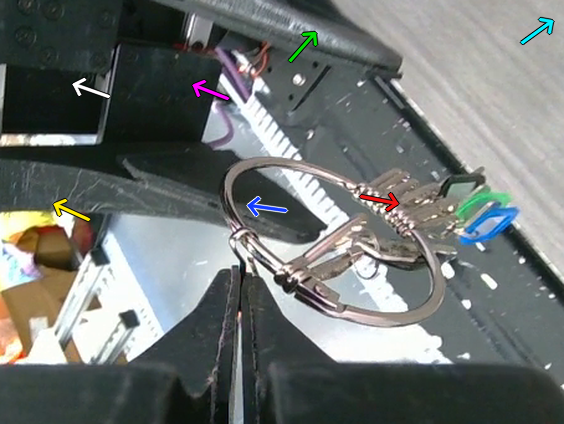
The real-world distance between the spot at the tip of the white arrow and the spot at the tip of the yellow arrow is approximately two inches.
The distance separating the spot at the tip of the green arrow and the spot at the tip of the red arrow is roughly three inches.
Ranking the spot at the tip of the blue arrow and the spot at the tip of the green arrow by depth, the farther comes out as the spot at the tip of the blue arrow.
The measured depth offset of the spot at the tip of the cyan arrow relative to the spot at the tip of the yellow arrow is seven inches.
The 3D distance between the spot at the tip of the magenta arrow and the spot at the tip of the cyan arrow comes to ten inches.
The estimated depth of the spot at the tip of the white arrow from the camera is seven inches.
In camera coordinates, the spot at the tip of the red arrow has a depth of eight inches.
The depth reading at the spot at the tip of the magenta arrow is eight inches.
